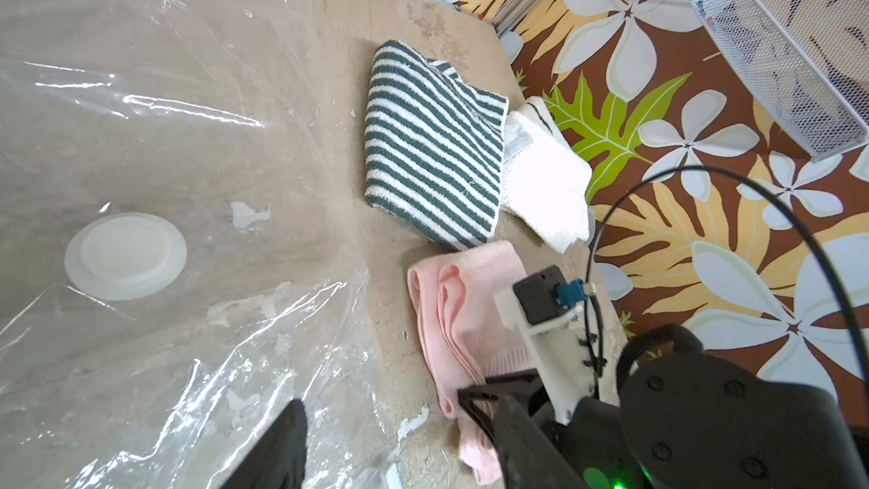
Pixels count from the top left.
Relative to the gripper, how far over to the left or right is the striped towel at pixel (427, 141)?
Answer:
2.4 cm right
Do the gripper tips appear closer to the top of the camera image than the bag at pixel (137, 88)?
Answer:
no
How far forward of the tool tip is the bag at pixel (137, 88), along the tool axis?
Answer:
20.5 cm
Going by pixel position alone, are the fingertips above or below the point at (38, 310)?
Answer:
below
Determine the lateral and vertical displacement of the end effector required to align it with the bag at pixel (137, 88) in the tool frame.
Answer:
20.0 cm left, 6.2 cm up
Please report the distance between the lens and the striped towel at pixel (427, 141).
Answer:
38.3 cm
